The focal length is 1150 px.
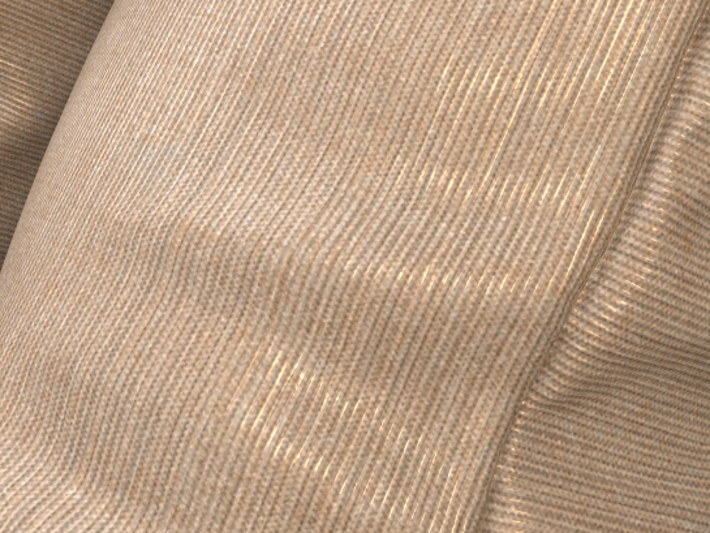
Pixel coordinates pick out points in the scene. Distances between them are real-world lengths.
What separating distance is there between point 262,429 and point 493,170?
0.09 meters

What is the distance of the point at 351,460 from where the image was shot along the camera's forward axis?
295 millimetres

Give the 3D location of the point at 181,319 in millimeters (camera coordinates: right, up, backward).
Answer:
(-45, -14, -311)

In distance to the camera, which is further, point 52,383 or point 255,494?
point 52,383

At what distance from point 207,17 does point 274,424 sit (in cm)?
12

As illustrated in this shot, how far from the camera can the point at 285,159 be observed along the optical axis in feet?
1.02

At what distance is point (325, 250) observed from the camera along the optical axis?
0.30 m

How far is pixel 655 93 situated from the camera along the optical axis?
0.96 ft

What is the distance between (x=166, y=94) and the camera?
1.11 ft

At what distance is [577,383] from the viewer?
299 millimetres

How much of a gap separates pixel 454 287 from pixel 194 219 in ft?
0.24

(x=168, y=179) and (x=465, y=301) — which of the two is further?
(x=168, y=179)

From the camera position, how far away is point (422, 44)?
0.30 meters

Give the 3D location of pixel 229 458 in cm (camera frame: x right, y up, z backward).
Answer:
(-3, -5, -30)

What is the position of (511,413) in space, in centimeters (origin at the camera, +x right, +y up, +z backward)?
(4, -4, -29)

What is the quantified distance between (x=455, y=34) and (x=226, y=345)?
0.33 feet

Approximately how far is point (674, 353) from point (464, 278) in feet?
0.21

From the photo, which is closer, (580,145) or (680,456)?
(580,145)

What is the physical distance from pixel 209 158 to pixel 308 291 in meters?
0.05

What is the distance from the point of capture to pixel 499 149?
0.97ft

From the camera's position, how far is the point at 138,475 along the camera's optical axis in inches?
12.2
